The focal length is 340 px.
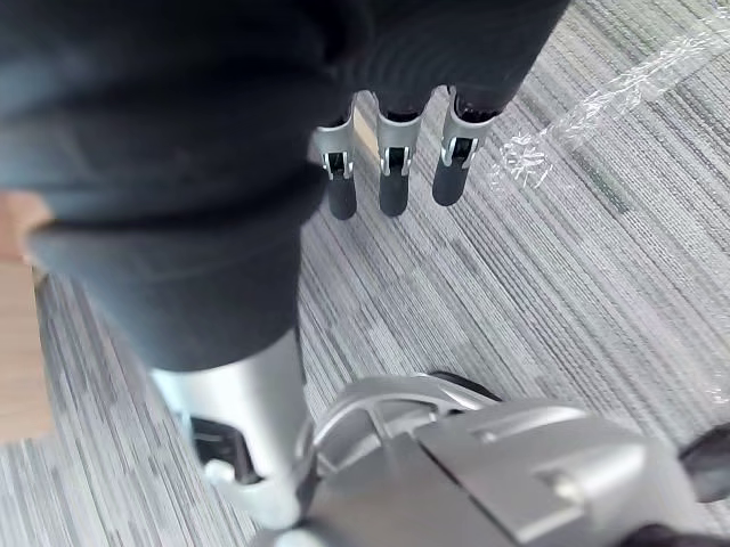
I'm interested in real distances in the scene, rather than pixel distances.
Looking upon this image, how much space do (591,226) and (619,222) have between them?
3.3 centimetres

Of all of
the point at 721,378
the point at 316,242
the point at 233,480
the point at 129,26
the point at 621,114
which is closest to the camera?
the point at 129,26

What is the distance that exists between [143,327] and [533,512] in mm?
87

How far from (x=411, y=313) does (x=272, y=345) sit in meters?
0.536

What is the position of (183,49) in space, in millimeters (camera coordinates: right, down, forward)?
(-17, -24, 34)

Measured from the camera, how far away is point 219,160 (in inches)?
1.57

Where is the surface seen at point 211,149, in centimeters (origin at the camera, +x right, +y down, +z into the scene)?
(-1.6, -1.5, 3.9)

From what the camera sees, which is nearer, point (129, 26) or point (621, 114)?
point (129, 26)

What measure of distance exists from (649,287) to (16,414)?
124.0 cm

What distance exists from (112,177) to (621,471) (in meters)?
0.115

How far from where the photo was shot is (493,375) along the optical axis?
1.709 ft

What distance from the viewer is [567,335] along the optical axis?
0.486 metres

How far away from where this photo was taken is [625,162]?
0.474 metres

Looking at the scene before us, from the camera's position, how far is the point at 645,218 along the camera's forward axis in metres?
0.461

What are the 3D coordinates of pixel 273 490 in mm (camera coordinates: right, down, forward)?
(-16, 40, 67)

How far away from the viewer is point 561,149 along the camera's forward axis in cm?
50.7

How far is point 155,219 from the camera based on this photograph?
3.9 cm

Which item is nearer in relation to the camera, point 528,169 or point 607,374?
point 607,374

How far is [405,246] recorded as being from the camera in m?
0.593

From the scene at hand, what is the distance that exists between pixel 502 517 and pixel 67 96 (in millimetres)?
103

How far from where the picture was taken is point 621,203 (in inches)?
18.63

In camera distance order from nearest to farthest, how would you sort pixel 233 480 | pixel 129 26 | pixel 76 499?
pixel 129 26 → pixel 233 480 → pixel 76 499
